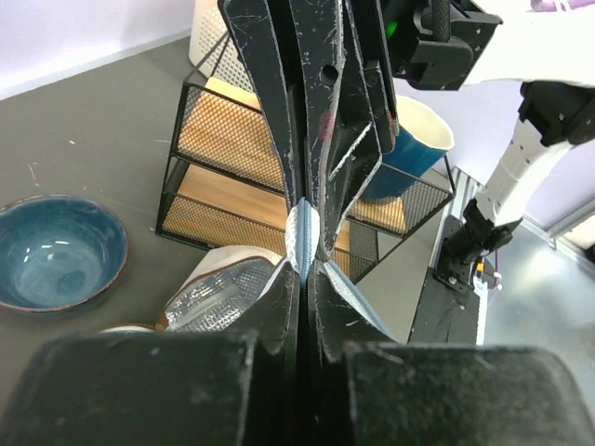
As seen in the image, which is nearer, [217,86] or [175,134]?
[175,134]

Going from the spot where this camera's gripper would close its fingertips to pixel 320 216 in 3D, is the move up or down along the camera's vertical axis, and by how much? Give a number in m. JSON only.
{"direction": "up", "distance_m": 0.022}

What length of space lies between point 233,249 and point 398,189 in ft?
0.670

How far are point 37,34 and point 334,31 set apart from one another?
2.046 ft

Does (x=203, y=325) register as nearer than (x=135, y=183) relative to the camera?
Yes

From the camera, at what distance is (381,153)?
205 millimetres

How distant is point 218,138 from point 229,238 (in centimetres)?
14.0

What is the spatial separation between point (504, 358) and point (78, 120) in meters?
0.668

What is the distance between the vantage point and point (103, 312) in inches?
16.21

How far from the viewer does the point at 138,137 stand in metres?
0.588

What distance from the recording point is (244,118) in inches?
17.06

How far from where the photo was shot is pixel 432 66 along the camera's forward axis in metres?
0.254

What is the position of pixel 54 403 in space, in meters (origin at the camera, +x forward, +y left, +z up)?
(0.030, 0.021, -0.015)

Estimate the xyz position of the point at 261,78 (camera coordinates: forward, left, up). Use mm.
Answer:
(166, 19, 67)

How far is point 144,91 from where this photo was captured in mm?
663

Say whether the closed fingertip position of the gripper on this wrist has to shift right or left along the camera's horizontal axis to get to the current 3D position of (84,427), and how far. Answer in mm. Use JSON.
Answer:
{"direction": "left", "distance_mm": 19}

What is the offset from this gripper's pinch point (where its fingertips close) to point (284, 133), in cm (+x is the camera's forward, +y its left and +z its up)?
(1.6, 0.9, 6.0)

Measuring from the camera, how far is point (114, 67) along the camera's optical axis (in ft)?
2.199

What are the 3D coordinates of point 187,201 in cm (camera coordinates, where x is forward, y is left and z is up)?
(44.0, 13.9, 2.7)

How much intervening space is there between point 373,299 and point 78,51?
0.668 metres

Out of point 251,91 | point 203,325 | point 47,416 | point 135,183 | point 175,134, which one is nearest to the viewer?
point 47,416

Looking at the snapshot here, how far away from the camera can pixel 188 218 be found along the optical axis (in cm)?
46.5

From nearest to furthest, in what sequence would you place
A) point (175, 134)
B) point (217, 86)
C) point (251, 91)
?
1. point (175, 134)
2. point (217, 86)
3. point (251, 91)

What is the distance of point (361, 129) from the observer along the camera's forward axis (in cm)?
18.9

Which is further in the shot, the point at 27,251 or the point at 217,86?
the point at 217,86

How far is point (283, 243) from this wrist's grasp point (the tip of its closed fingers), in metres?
0.343

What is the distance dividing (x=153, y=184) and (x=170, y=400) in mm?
564
